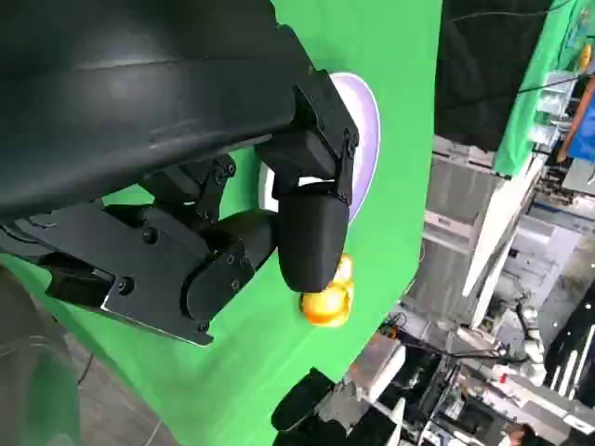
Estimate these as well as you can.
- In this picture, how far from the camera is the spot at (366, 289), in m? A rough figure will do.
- 0.66 m
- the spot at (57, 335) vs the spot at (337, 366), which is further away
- The spot at (337, 366)
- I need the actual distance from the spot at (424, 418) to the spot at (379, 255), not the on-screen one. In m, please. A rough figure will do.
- 2.52 m
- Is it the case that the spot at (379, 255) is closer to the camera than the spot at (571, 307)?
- Yes
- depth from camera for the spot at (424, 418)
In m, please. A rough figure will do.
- 2.64 m
